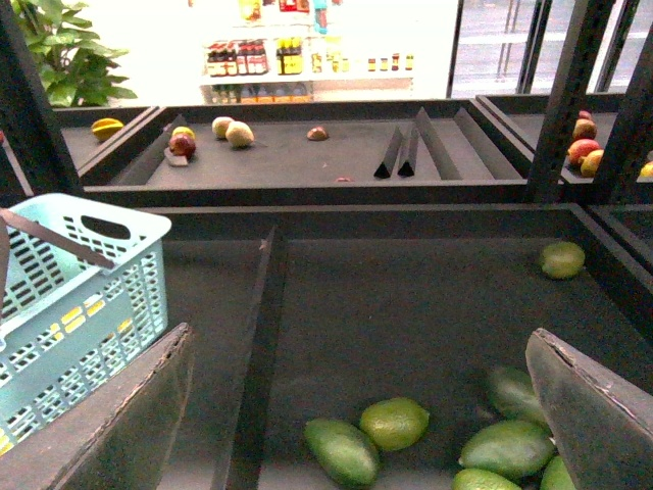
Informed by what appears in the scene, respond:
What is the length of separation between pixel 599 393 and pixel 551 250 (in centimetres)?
76.3

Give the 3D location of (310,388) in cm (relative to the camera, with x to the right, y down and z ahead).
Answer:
(-2.3, 19.6, 57.5)

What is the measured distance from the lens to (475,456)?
433 mm

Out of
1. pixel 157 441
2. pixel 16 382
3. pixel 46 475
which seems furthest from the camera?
pixel 16 382

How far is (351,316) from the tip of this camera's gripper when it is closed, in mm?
602

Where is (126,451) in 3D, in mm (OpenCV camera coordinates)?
(-36, 36, 71)

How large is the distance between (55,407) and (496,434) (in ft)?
1.583

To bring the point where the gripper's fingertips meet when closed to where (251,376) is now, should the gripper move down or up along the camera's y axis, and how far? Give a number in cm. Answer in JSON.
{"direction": "down", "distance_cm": 13.7}

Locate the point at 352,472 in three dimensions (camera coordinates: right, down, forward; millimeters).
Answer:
(28, 239, 434)

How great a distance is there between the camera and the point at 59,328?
40.7 centimetres

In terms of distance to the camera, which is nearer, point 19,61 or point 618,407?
point 618,407

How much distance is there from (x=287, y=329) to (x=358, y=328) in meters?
0.118

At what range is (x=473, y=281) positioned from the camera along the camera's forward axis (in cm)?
75.6

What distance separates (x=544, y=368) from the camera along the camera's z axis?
0.305ft

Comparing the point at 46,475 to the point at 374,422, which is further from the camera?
the point at 374,422

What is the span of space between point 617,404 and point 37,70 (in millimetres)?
1035

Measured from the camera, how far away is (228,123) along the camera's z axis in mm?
1371

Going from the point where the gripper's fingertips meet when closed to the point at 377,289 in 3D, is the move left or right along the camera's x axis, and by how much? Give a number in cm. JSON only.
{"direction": "right", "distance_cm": 8.4}

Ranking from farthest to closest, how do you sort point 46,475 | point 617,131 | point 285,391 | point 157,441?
1. point 617,131
2. point 285,391
3. point 157,441
4. point 46,475

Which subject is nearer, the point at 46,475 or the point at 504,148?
the point at 46,475

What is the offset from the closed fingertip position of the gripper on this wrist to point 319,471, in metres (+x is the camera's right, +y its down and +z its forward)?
(-0.016, 0.234, 0.369)

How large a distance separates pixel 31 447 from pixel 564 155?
3.069 ft

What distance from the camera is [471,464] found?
43.1 cm

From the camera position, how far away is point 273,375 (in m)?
0.591

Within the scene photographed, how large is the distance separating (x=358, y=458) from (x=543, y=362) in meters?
0.401

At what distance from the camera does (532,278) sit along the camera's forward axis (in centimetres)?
75.8

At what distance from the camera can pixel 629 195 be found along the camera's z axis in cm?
84.0
